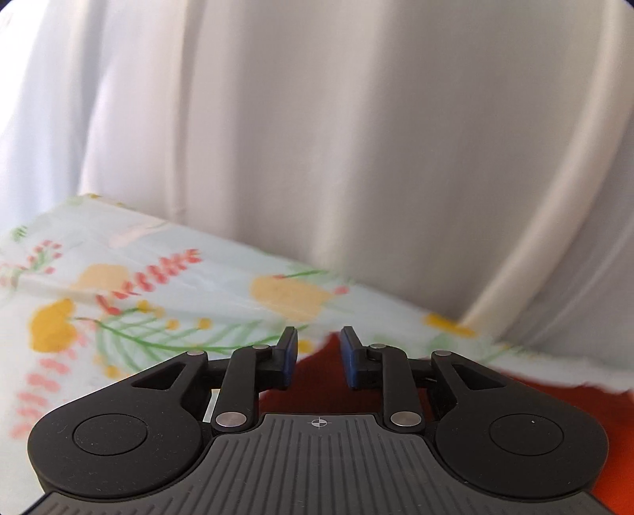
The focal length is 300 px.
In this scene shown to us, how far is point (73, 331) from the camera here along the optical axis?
0.180m

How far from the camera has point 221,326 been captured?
0.745ft

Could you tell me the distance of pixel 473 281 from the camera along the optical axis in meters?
0.297

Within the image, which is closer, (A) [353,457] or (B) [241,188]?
(A) [353,457]

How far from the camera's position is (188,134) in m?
0.293

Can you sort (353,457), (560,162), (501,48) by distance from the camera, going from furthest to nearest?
1. (560,162)
2. (501,48)
3. (353,457)

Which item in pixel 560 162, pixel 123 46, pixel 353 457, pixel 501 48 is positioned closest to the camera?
pixel 353 457

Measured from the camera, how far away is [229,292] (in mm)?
258

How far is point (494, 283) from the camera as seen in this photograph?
27.4cm

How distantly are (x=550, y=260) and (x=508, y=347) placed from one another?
10.9 centimetres

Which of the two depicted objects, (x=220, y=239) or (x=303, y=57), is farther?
(x=220, y=239)

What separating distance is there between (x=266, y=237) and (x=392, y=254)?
5.72 inches

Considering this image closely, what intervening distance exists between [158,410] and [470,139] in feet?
0.928

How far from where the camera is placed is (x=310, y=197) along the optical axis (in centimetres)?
30.3

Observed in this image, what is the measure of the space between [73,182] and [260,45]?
1.264 feet

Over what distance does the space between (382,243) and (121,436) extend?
0.926 feet

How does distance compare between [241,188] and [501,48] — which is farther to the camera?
[241,188]

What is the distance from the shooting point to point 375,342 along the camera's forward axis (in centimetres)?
24.4

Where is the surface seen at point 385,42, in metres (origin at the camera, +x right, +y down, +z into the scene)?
(0.057, -0.183, 0.196)

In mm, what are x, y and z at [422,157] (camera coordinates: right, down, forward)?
(94, -93, 245)

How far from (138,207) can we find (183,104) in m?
0.171

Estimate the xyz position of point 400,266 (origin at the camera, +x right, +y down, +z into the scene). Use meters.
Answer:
(0.087, 0.005, 0.310)

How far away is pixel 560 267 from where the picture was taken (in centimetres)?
26.4
